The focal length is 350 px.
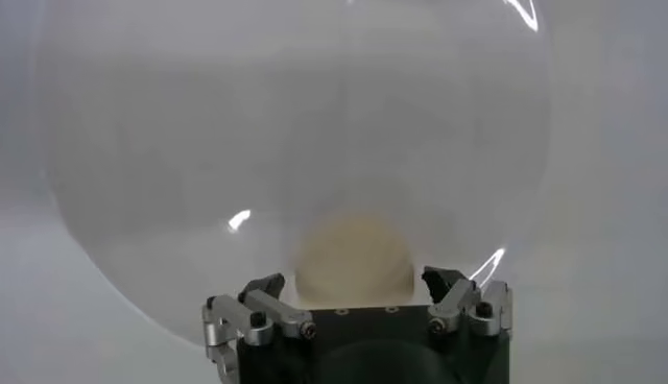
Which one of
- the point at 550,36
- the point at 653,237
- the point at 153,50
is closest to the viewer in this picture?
the point at 153,50

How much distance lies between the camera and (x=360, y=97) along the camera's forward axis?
0.229 metres

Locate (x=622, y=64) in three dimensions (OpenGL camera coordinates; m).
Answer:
(0.224, 0.105, -0.267)

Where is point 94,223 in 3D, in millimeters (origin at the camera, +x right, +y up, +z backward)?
(-147, -15, -207)

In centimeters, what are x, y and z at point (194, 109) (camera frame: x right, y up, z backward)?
(-8.6, 5.4, -20.8)

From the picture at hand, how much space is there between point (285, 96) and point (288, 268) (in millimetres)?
113

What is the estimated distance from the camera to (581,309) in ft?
0.927

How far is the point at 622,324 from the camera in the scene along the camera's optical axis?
0.957ft

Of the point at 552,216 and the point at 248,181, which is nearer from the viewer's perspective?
the point at 248,181

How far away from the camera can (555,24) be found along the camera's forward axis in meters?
0.253

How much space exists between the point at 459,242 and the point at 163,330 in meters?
0.214

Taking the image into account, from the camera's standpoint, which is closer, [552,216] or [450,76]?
[450,76]

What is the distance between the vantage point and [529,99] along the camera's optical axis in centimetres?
25.0

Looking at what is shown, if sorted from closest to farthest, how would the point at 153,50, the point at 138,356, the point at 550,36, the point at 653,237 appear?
the point at 153,50 < the point at 138,356 < the point at 550,36 < the point at 653,237

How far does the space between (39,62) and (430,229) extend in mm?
264

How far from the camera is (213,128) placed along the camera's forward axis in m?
0.212

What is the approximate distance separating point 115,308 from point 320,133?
0.564 ft

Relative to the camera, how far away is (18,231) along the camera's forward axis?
201mm

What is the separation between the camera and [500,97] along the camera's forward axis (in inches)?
9.66

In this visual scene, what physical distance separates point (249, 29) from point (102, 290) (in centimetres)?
18.6

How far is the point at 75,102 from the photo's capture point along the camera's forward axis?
0.638 ft

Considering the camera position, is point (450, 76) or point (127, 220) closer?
point (127, 220)

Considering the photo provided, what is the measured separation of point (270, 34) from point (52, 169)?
0.153 meters
